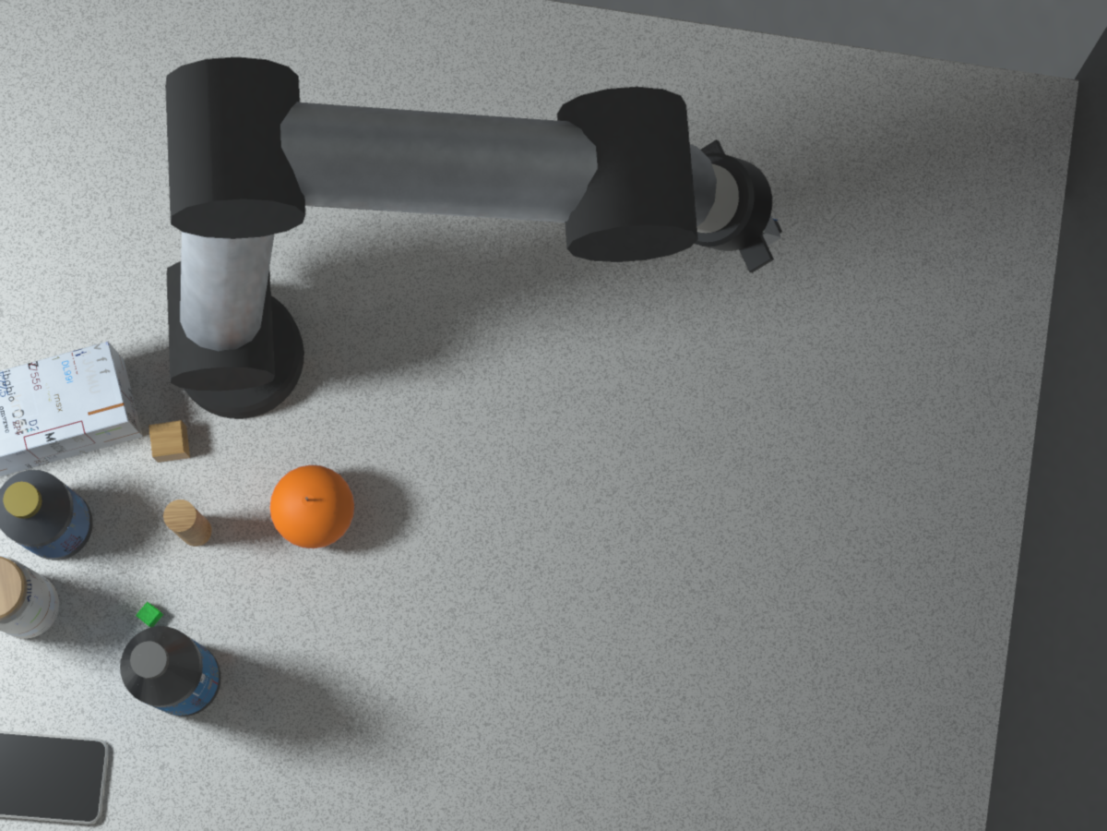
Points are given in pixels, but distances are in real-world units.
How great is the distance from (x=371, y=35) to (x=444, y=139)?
0.678m

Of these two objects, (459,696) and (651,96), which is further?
(459,696)

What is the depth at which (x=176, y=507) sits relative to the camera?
6.600 ft

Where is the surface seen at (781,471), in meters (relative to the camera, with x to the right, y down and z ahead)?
(0.209, 0.051, 2.103)

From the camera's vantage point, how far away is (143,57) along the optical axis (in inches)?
86.21

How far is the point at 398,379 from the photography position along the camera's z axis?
2.124m

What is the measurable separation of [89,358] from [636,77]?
577mm

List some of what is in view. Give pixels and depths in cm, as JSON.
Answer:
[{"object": "cube", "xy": [149, 614], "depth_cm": 206.5}]

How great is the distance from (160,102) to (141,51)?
0.181ft

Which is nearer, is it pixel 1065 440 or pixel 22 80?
pixel 1065 440

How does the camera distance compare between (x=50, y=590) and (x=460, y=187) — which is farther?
(x=50, y=590)

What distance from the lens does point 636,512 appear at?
2.096 meters

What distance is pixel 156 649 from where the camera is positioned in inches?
74.78

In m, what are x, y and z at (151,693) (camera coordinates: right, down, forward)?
(-0.337, 0.234, 1.931)

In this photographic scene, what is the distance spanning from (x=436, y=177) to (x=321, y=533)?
1.880 ft

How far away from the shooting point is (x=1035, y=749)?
1.862m

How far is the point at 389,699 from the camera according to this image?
6.772ft

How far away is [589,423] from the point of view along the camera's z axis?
211.4 centimetres
